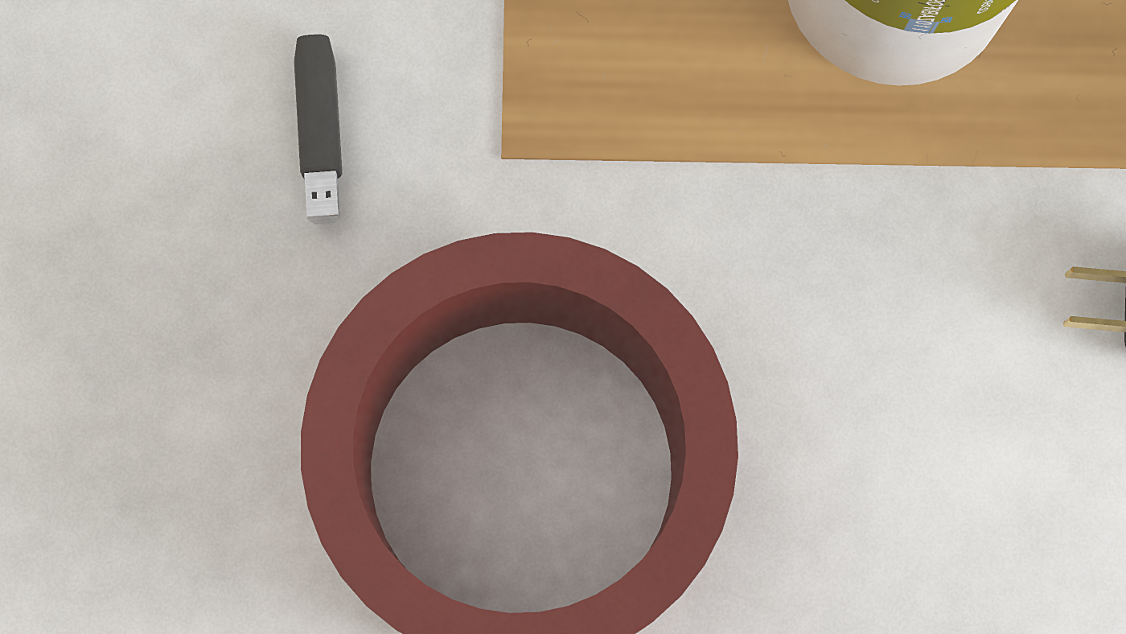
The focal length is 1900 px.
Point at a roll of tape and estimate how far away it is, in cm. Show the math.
Position in the image: (517, 294)
Endpoints: (301, 432), (737, 432)
Size in the image = 737 - 301 = 436 px
True size ~ 10.0 cm
Distance = focal length * true size / size in the image = 1900 * 10.0 / 436 = 43.6 cm
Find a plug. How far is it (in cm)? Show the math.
Position in the image: (318, 126)
Endpoints: (313, 35), (324, 223)
Size in the image = sqrt((324 - 313)**2 + (223 - 35)**2) = 188 px
True size ~ 5.0 cm
Distance = focal length * true size / size in the image = 1900 * 5.0 / 188 = 50.5 cm
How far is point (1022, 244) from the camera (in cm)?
49.5
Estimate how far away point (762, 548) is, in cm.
47.8
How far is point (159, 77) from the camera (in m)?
0.501
